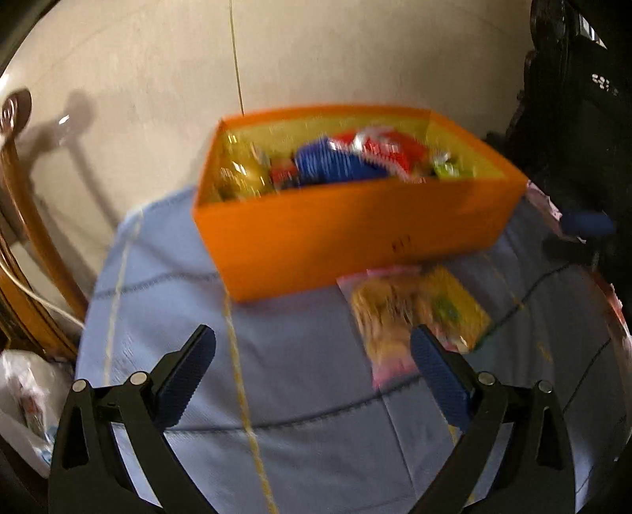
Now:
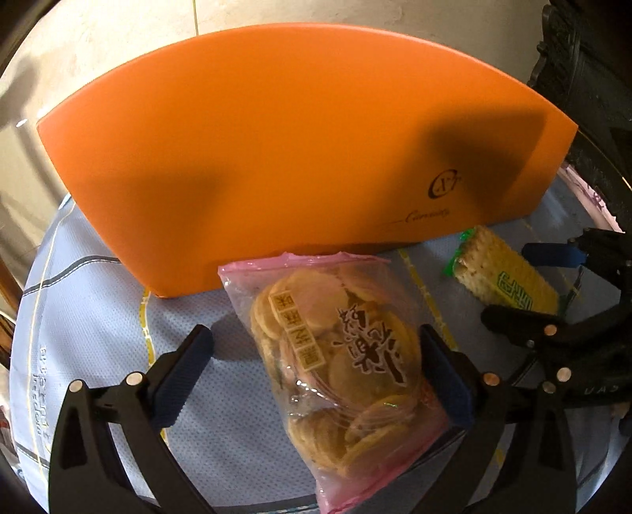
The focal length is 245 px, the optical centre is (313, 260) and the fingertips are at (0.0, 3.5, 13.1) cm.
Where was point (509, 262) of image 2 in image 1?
[452, 291]
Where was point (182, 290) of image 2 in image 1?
[257, 295]
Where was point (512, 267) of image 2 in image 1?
[454, 294]
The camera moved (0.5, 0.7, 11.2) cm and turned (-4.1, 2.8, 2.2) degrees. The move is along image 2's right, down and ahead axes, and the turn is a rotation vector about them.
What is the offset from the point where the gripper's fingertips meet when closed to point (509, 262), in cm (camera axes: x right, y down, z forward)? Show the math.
Same point in image 1: (452, 291)
Lens distortion: too large to triangulate
Estimated depth ≈ 12.8 cm
Right of the camera ≈ 13.4 cm
Down from the camera ≈ 0.2 cm
From the fingertips = (right, down, depth) − fingertips = (13.4, 0.2, 12.8) − (0.0, 3.5, 13.1) = (13.4, -3.3, -0.3) cm
Is that point where the fingertips would close? no
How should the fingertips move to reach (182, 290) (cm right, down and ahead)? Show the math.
Same point in image 1: (257, 295)
Lens distortion: too large to triangulate
Estimated depth ≈ 11.9 cm
Right of the camera ≈ -7.2 cm
Down from the camera ≈ 1.6 cm
From the fingertips = (right, down, depth) − fingertips = (-7.2, 1.6, 11.9) − (0.0, 3.5, 13.1) = (-7.2, -1.9, -1.2) cm
Is that point where the fingertips would close? no
